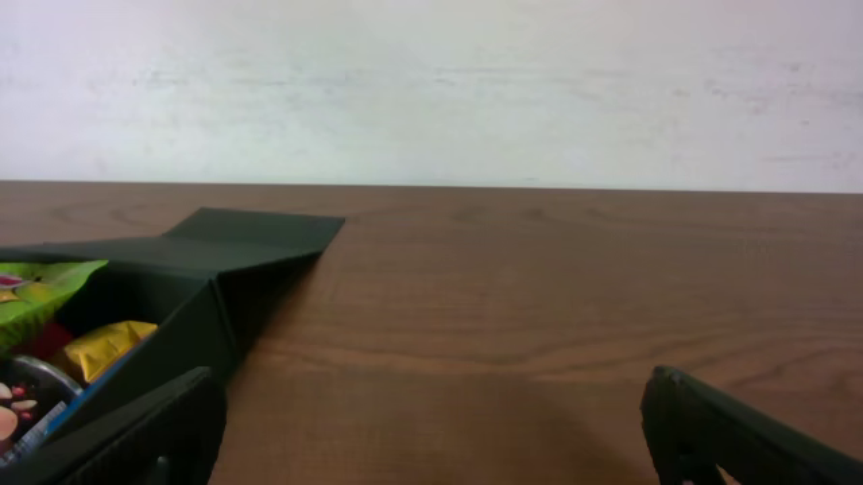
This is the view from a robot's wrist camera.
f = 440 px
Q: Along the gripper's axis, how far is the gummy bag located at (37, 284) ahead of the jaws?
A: About 0.150 m, forward only.
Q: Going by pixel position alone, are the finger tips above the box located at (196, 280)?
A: No.
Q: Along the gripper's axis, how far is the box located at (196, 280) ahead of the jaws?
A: About 0.180 m, forward only.
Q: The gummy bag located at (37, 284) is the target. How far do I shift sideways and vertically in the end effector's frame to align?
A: Shift 0.233 m to the left and 0.060 m down.
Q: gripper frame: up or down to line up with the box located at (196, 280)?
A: In the tool frame, pointing straight at the box located at (196, 280) requires the gripper to move down.
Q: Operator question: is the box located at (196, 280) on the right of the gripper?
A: No.
